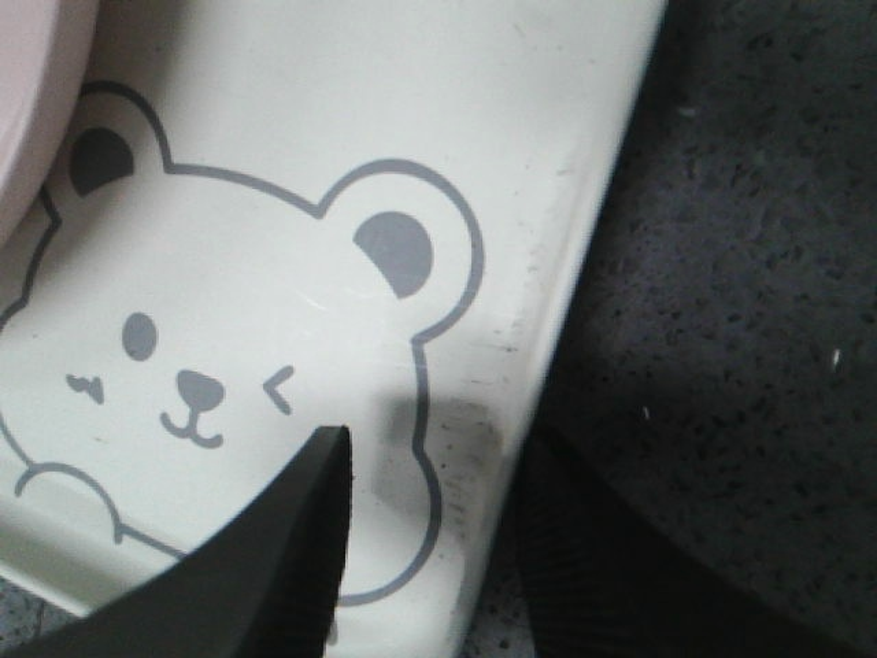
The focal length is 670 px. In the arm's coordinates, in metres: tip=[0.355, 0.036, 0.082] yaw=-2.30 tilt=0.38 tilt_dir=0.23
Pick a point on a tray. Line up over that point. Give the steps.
Tray: at (311, 215)
Spot straight below the gripper: (449, 459)
Offset right in the image ~ -0.030 m
Offset up in the image ~ 0.044 m
Image right, in the arm's axes = (cos(yaw), sin(yaw)) = (cos(-2.30), sin(-2.30)) = (-0.666, -0.746)
Image up, in the arm's axes = (-sin(yaw), cos(yaw)) = (0.746, -0.666)
Move = offset right * image right + offset up * image up = -0.030 * (-0.666, -0.746) + 0.044 * (0.746, -0.666) = (0.053, -0.007) m
Target = tip + move = (0.355, 0.036) + (0.053, -0.007) = (0.408, 0.029) m
Length of the move = sqrt(0.053**2 + (-0.007)**2) = 0.053 m
Lined up already (within 0.02 m)? 0.053 >= 0.02, so no
